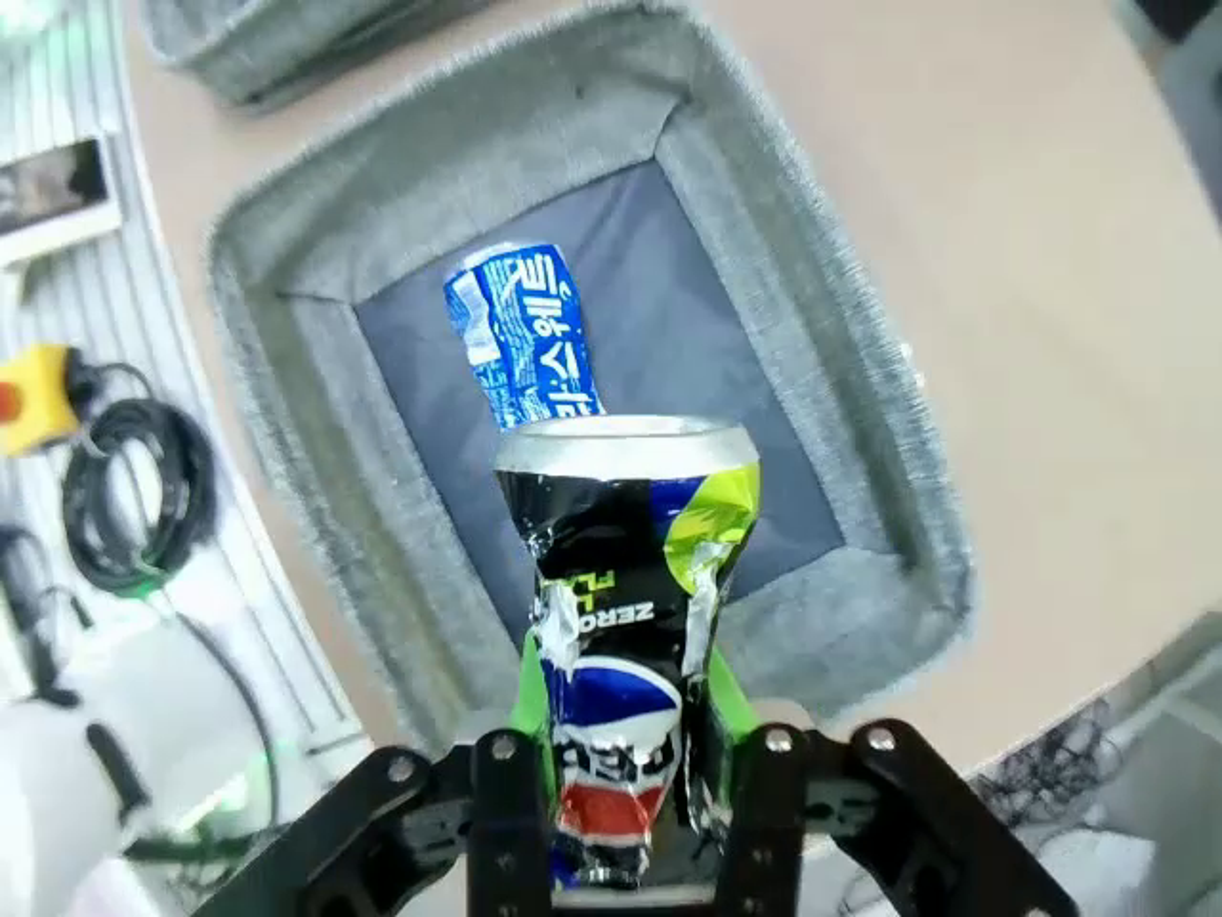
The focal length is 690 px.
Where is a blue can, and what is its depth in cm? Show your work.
Position in the image: (510, 297)
Endpoints: (465, 346), (581, 322)
Span in pixels = sqrt((581 - 465)**2 + (346 - 322)**2) = 118 px
Physical span ~ 4.6 cm
Distance = focal length * physical span / span in pixels = 690 * 4.6 / 118 = 26.9 cm
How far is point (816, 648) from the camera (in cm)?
29.0
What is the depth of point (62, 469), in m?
0.446
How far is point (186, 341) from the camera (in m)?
0.458
